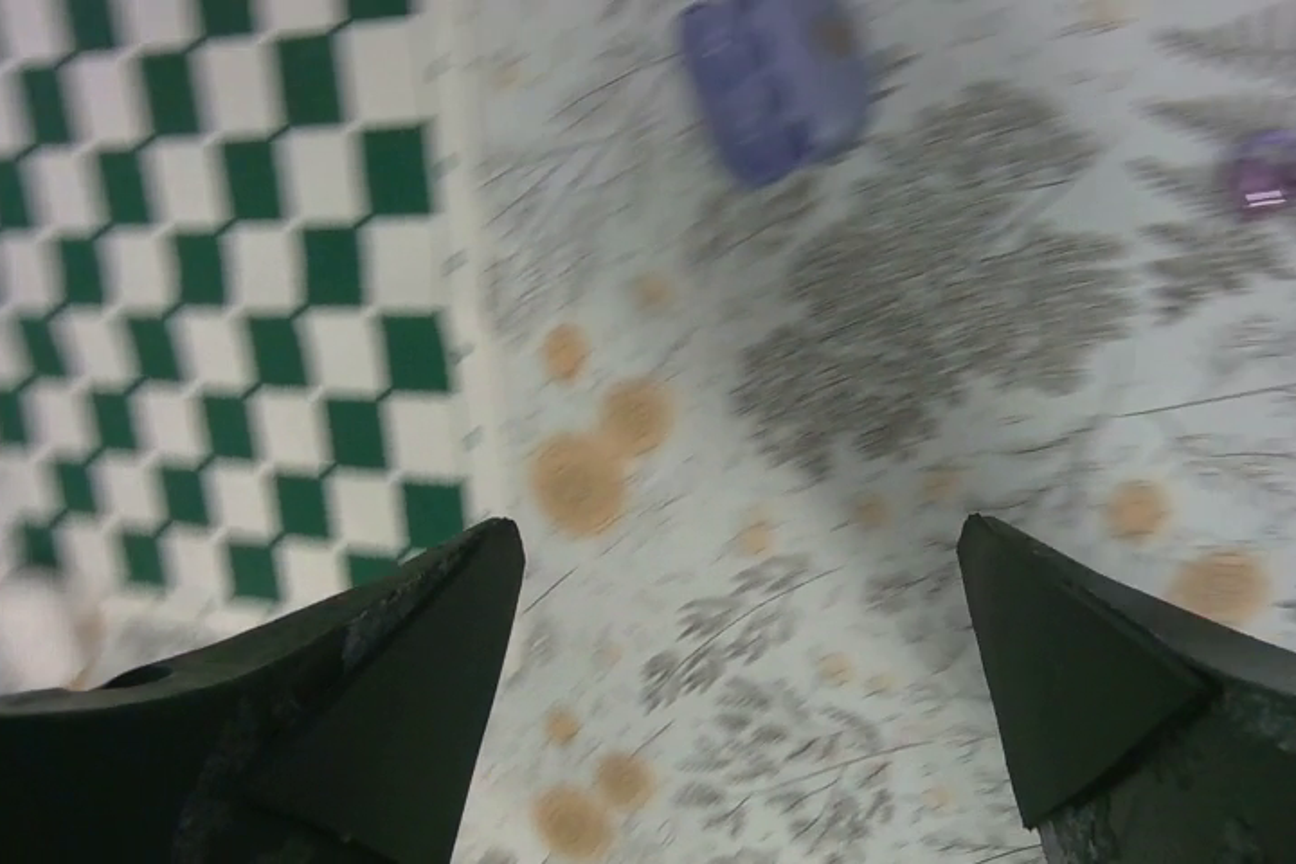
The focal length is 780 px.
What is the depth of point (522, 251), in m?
0.308
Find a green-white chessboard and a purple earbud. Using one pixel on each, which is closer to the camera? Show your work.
Green-white chessboard: pixel (218, 422), depth ≈ 37.0 cm
Purple earbud: pixel (1284, 170), depth ≈ 23.4 cm
Comparison: 23.4 < 37.0
Closer to the camera: purple earbud
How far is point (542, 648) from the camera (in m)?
0.351
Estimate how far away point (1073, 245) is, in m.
0.254
